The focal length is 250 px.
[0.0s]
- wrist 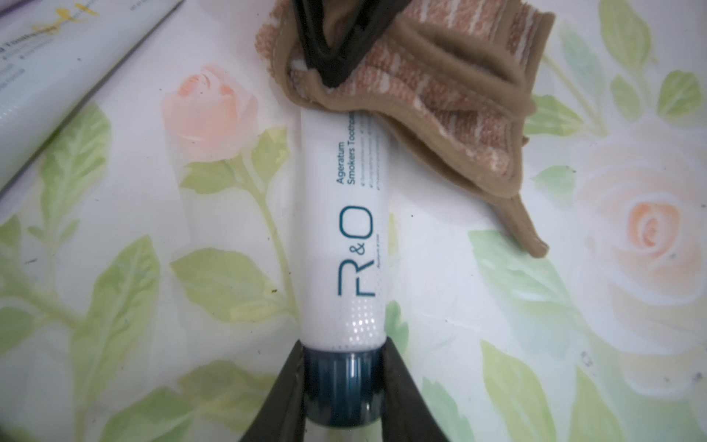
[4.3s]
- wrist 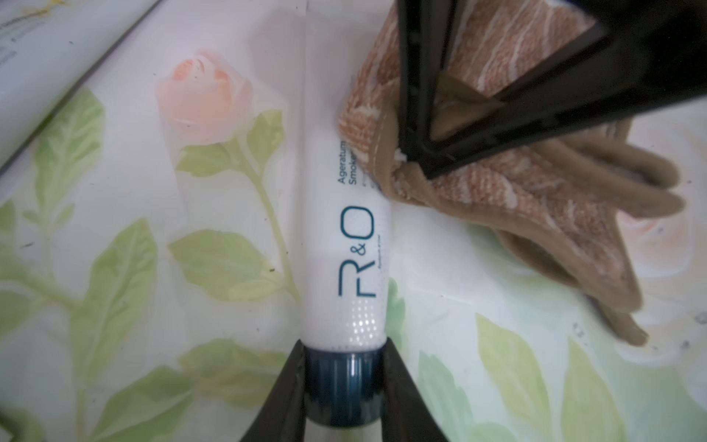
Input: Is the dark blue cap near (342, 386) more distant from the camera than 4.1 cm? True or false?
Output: true
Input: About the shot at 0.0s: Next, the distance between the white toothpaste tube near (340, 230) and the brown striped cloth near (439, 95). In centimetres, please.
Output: 6.1 cm
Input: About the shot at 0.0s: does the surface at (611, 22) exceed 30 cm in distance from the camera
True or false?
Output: false
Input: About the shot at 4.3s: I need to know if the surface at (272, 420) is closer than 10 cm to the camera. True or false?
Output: true
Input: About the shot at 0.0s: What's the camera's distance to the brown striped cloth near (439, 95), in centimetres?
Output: 9.4 cm
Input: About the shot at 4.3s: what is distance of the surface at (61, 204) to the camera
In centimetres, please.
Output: 10.3 cm
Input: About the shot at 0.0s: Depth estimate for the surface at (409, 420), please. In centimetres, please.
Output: 6.1 cm
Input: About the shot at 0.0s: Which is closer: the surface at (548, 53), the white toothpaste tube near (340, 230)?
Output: the white toothpaste tube near (340, 230)
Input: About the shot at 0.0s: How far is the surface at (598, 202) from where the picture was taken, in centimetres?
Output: 11.9 cm
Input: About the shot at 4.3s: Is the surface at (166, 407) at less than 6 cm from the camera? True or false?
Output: false
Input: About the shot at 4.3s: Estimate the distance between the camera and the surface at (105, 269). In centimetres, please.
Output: 9.9 cm
